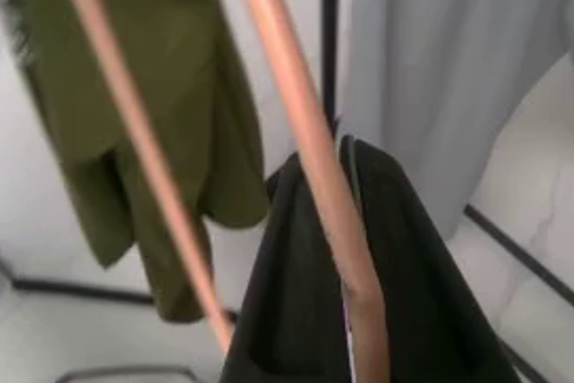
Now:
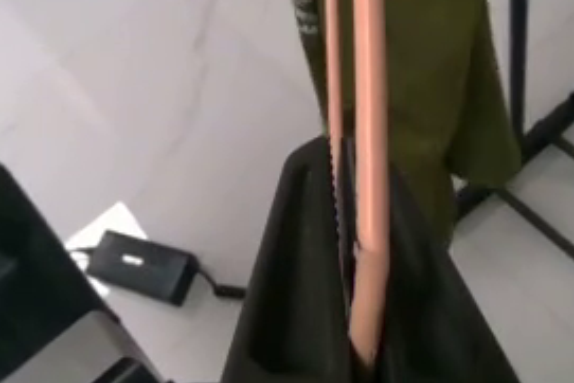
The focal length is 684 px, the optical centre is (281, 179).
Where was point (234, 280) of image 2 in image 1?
[37, 271]
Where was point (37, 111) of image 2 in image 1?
out of view
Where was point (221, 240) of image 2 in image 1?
[20, 226]
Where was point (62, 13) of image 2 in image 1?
out of view
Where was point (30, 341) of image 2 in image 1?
out of view
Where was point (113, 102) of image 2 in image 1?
out of view
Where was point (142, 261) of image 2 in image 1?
out of view
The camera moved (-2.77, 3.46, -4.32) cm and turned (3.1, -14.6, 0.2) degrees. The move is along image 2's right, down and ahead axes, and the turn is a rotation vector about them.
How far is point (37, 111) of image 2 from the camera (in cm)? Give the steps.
Same point in image 1: out of view, so can't triangulate
Depth ≈ 156.3 cm
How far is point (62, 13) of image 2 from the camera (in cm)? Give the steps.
Same point in image 1: out of view, so can't triangulate
Depth ≈ 170.1 cm
